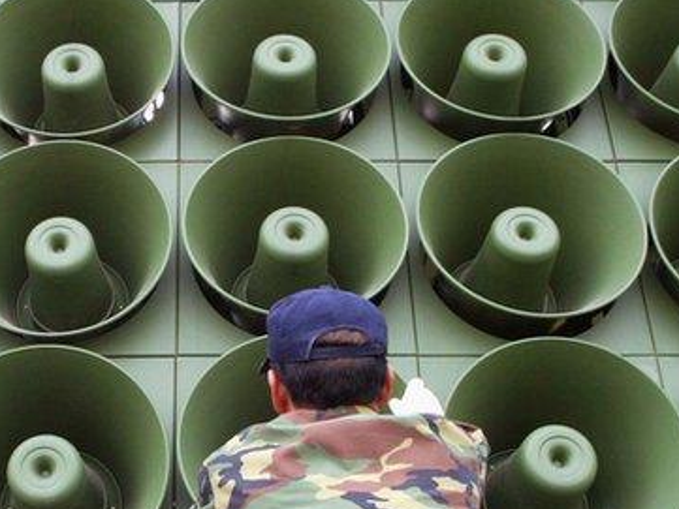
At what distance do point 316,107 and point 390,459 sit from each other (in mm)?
2022

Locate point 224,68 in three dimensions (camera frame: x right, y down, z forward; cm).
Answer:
(-42, -67, 436)

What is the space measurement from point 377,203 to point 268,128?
468 mm

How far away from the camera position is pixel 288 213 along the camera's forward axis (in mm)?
3705

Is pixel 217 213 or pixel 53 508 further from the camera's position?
pixel 217 213

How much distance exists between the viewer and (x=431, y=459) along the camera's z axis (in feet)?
8.56

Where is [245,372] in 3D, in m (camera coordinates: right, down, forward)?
(-0.27, 0.34, 3.51)

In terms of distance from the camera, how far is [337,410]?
2.61 m

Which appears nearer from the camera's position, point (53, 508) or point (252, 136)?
point (53, 508)

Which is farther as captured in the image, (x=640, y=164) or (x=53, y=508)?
(x=640, y=164)

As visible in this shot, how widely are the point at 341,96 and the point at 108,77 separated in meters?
0.85

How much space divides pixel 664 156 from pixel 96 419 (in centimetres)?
207

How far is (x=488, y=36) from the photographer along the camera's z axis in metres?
4.18

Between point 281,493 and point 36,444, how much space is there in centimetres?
107

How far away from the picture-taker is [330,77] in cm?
443

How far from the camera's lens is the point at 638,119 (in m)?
4.28

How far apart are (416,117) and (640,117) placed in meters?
0.75

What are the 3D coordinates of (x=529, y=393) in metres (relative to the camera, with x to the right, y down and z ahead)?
(0.56, 0.42, 3.77)

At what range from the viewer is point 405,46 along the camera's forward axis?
4300 mm

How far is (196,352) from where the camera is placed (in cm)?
369

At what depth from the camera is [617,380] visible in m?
3.64
